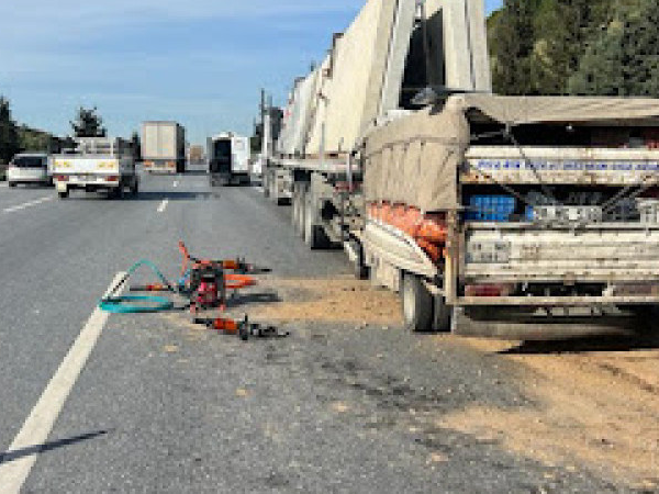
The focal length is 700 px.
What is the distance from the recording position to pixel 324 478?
3.71 metres

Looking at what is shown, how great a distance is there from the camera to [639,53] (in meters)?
31.2

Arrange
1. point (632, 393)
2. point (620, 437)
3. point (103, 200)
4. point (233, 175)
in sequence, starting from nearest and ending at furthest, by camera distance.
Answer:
point (620, 437) → point (632, 393) → point (103, 200) → point (233, 175)

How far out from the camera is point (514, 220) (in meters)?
6.18

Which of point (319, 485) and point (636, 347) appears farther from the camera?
point (636, 347)

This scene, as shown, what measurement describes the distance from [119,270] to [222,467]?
21.8ft

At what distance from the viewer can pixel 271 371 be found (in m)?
5.56

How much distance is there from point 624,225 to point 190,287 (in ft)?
14.6

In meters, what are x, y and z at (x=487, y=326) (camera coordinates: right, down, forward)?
(1.36, 0.69, 6.08)

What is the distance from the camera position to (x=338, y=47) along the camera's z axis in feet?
43.9

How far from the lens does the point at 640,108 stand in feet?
20.3

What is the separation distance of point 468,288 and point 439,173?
3.26ft

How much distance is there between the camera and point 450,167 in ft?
19.3

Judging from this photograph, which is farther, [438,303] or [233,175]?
[233,175]

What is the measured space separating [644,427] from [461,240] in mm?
1976

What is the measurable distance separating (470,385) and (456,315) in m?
0.85

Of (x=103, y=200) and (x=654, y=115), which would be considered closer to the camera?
(x=654, y=115)

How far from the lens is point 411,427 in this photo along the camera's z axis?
176 inches

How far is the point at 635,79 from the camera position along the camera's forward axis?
31.0m

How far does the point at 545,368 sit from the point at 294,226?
9837mm

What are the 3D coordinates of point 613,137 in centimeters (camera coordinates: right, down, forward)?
(256, -99, 640)

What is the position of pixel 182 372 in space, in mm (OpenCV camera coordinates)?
(-1158, 993, 5456)

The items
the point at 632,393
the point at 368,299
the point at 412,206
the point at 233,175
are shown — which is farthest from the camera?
the point at 233,175
